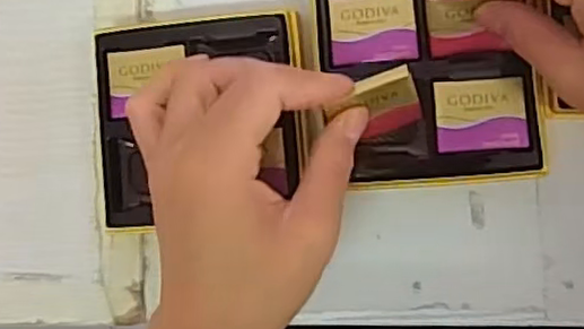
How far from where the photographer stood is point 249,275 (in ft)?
0.912

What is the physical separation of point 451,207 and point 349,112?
0.254 feet

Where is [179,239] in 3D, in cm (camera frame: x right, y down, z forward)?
(-4.3, 2.8, 28.5)

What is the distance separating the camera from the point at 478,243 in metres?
0.342

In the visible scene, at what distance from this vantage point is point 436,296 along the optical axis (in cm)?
34.6

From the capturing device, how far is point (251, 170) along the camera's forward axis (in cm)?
27.1

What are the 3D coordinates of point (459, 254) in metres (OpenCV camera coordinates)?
(0.078, 0.041, 0.344)

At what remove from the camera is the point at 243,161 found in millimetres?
268

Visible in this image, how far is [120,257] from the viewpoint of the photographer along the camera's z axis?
0.373 m

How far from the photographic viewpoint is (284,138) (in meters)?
0.327

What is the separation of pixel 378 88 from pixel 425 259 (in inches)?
3.62

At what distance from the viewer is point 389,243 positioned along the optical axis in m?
0.348

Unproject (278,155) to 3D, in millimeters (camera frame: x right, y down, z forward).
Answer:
(-6, -5, 330)

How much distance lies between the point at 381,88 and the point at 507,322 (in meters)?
0.127

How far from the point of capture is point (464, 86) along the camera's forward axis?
0.314m

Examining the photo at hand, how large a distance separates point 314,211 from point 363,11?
0.096m

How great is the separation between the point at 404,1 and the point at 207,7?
10.2 cm
